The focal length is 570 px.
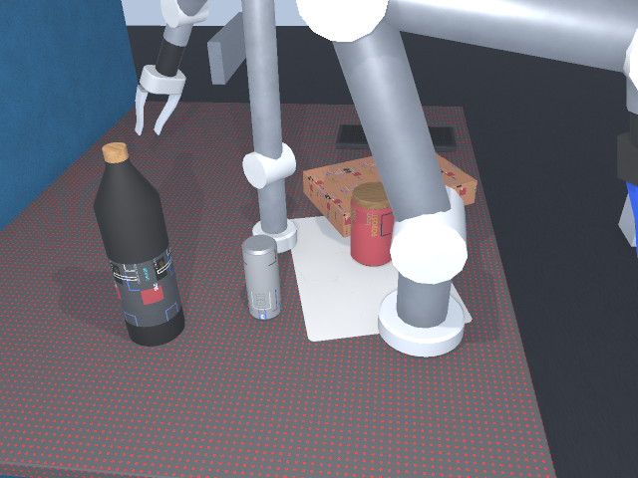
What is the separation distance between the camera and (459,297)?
3.138ft

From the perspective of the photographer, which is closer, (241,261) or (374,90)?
(374,90)

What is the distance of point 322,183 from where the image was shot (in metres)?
1.19

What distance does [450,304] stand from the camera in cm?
88.8

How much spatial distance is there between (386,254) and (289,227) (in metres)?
0.19

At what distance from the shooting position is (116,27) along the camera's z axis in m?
1.62

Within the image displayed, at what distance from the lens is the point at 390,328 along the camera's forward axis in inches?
33.38

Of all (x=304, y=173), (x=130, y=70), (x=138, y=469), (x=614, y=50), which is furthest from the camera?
(x=130, y=70)

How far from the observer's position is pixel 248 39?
87.7cm

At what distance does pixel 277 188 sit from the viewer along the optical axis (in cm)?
102.0

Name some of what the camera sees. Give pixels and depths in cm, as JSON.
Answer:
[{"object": "jar", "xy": [371, 225], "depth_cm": 98.0}, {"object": "bottle", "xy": [138, 250], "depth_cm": 78.3}, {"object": "can", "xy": [262, 276], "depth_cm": 87.0}]

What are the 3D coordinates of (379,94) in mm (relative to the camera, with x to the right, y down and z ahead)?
(70, -168, 664)

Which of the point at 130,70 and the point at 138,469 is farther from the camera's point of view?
the point at 130,70

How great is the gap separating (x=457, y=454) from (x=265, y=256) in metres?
0.38

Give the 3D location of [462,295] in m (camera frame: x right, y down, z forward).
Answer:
(0.240, 0.094, 0.962)

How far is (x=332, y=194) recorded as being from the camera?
115.0cm

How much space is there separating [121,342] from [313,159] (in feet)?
2.29

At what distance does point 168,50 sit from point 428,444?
2.960ft
